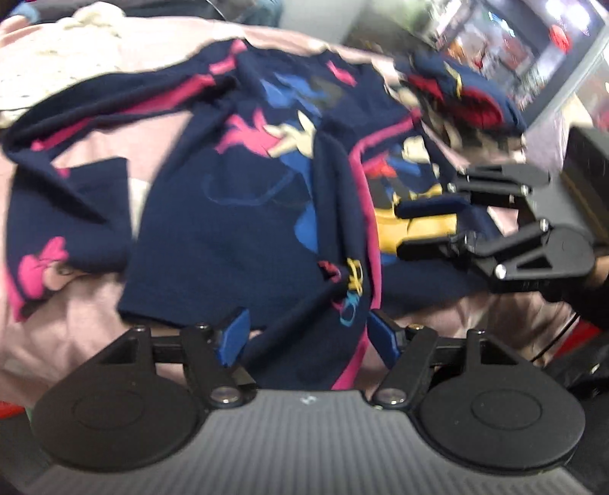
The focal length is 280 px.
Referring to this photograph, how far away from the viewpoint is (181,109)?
0.879 feet

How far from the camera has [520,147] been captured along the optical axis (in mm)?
429

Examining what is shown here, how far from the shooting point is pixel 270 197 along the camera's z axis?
0.732 ft

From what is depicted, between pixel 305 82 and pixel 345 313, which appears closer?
pixel 345 313

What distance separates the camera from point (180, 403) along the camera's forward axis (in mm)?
53

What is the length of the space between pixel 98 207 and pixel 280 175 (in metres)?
0.151

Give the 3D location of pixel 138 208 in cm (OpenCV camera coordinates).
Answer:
(-12.2, -2.7, 17.9)

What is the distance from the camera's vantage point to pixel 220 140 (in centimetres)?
24.4

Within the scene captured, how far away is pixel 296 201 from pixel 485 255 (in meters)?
0.150

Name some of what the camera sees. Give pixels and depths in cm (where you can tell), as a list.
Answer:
- bed [68,335]
- navy garment [236,213]: 20.4 cm

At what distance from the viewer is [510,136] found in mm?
395

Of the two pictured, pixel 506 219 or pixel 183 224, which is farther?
pixel 506 219

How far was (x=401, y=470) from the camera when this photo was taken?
0.119 feet

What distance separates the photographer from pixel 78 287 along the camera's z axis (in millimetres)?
133

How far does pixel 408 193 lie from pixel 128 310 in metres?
0.269

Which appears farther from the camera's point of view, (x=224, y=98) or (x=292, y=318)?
(x=224, y=98)

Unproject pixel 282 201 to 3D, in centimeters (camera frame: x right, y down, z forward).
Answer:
(-1.9, -3.5, 22.5)

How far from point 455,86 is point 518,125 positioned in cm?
14.3
